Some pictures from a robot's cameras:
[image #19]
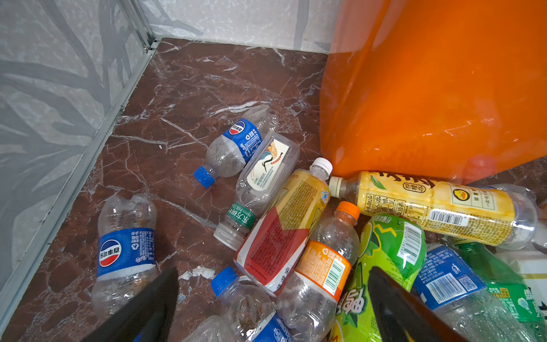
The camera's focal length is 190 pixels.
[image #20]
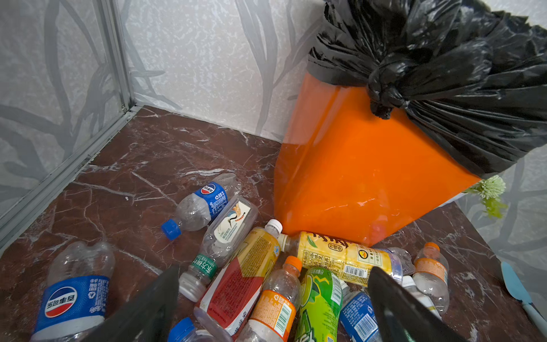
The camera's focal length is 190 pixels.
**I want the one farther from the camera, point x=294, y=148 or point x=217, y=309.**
Of the pair point x=294, y=148 and point x=217, y=309, the one farther out is point x=294, y=148.

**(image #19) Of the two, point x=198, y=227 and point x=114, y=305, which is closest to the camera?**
Between point x=198, y=227 and point x=114, y=305, the one that comes first in depth is point x=114, y=305.

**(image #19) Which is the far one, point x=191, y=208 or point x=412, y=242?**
From the camera's viewpoint, the farther of point x=191, y=208 and point x=412, y=242 is point x=191, y=208.

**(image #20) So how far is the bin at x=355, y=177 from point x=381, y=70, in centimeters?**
From the bin at x=355, y=177 to point x=381, y=70 it is 14.6 cm.

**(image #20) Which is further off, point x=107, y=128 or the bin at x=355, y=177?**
Depth comparison of point x=107, y=128 and the bin at x=355, y=177: the farther is point x=107, y=128.

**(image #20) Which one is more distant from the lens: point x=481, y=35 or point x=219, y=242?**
In terms of distance to the camera, between point x=481, y=35 and point x=219, y=242 the larger belongs to point x=219, y=242.

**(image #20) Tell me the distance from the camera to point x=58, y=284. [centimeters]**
The depth at point x=58, y=284 is 21.7 cm.

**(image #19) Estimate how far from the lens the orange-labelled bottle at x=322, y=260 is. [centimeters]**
Seen from the camera, the orange-labelled bottle at x=322, y=260 lies at a depth of 22.2 cm.

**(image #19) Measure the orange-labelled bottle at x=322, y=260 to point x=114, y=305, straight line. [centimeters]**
The distance of the orange-labelled bottle at x=322, y=260 from point x=114, y=305 is about 23.3 cm.

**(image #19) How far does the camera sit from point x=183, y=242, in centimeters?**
Relative to the camera, point x=183, y=242 sits at a depth of 27.9 cm.

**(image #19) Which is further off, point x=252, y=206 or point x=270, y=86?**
Checking point x=252, y=206 against point x=270, y=86, the farther from the camera turns out to be point x=270, y=86.

